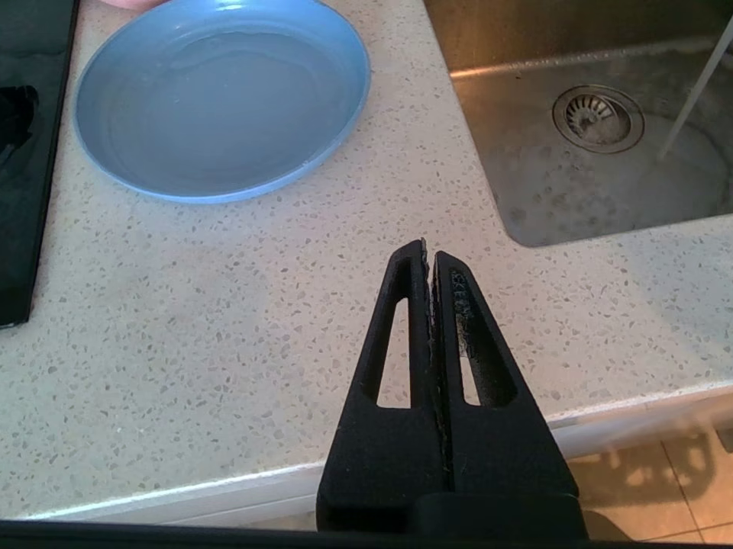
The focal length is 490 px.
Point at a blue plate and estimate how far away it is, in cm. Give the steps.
Pixel: (221, 100)
Opposite edges: (72, 102), (365, 102)
Span in pixels = 365 - 72 = 293 px
True span ≈ 20.2 cm
Depth = focal length * true span / span in pixels = 490 * 20.2 / 293 = 33.8 cm
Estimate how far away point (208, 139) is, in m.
0.35
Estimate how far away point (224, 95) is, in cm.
36.7
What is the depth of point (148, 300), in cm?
28.9
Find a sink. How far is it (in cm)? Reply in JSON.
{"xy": [649, 184], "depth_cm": 56.5}
